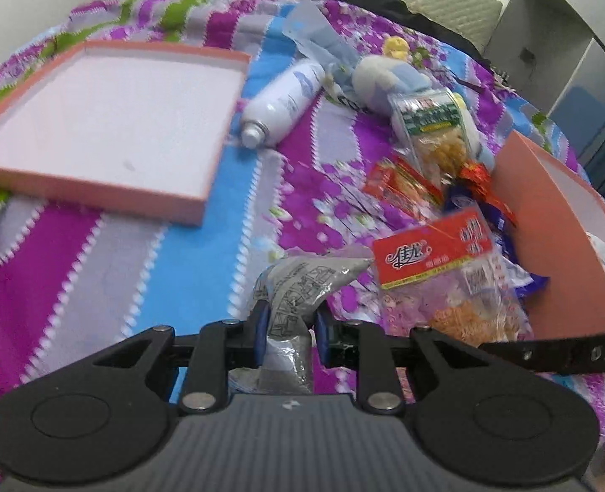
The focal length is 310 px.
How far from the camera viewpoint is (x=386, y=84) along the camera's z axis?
400mm

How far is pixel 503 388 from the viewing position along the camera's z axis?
58 millimetres

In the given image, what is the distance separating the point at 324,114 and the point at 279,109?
5.22 inches

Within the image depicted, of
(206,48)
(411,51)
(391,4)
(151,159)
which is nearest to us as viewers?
(151,159)

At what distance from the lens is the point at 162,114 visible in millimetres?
327

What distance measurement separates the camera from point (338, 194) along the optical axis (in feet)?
1.033

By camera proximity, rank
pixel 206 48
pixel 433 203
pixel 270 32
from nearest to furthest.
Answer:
pixel 433 203 → pixel 206 48 → pixel 270 32

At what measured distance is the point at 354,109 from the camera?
475 mm

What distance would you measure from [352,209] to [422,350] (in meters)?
0.235

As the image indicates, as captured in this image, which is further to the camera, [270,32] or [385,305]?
[270,32]

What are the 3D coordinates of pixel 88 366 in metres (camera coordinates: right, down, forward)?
(-0.054, 0.031, 0.062)

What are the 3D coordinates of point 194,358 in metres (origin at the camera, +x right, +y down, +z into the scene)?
(-0.029, 0.031, 0.078)

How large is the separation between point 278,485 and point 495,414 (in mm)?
46

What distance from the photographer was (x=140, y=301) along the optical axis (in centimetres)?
19.0

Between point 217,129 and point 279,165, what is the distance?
85 mm

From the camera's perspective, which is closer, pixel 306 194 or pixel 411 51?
pixel 306 194

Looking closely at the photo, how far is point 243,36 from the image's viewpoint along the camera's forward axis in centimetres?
49.7

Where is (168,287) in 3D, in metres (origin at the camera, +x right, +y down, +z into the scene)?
(-0.093, 0.029, 0.204)

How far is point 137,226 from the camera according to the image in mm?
227

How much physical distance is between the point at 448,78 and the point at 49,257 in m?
0.763

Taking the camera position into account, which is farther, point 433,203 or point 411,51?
point 411,51

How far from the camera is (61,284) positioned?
0.571 feet
